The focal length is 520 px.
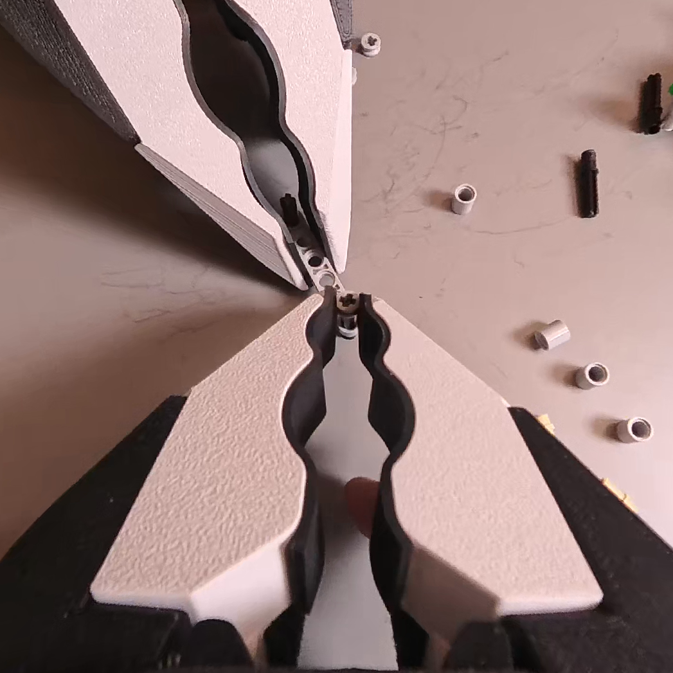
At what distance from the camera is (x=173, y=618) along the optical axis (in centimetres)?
6.1

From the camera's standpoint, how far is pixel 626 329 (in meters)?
0.167

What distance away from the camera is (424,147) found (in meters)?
0.191

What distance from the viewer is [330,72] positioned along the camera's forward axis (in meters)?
0.143

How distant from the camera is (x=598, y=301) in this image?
0.170 meters

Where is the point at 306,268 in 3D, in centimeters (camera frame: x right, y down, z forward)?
(-0.9, -2.1, 16.8)

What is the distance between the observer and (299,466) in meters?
0.081

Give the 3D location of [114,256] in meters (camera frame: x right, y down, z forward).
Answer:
(-0.078, -0.028, 0.186)

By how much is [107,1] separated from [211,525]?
124 mm

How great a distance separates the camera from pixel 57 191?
19.4cm

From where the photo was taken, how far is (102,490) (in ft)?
0.256

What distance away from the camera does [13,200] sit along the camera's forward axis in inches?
7.64

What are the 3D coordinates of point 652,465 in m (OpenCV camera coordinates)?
(0.097, 0.040, 0.154)
